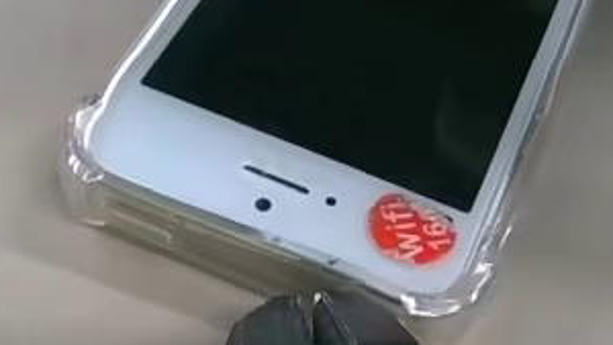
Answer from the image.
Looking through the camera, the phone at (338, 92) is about 118 mm away.
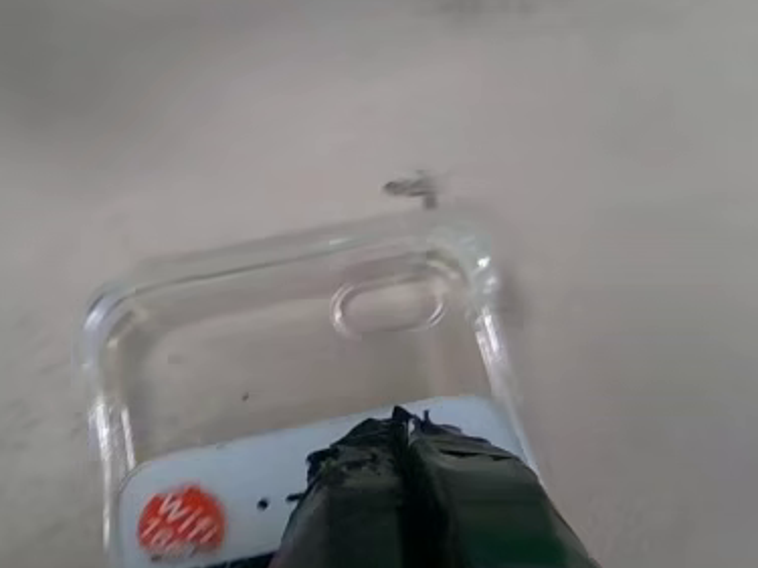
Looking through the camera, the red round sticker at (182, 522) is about 96 mm away.
